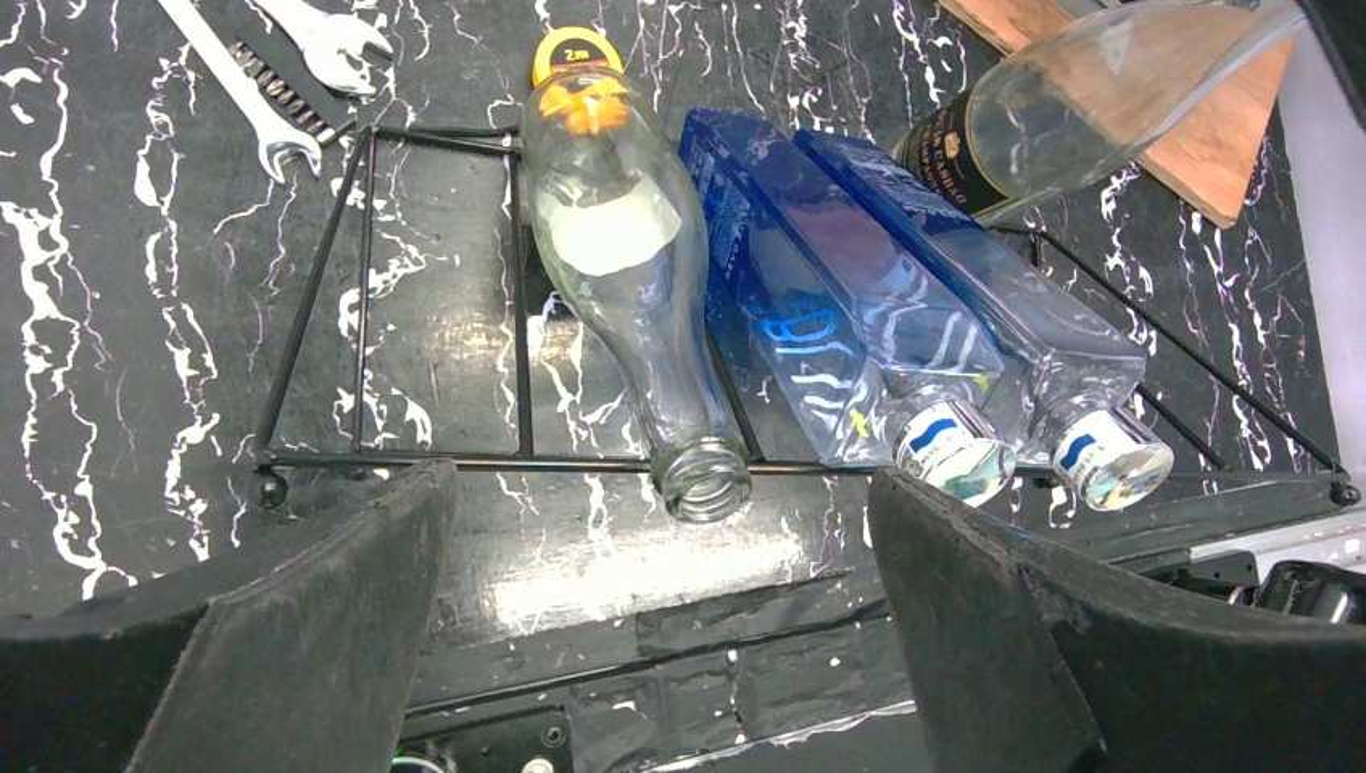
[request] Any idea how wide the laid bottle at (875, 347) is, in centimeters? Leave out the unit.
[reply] 7.5
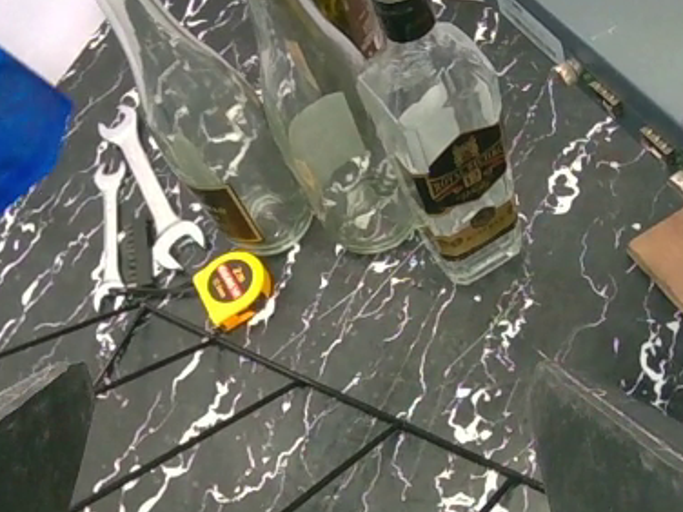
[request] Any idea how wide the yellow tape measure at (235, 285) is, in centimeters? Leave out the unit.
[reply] 5.8
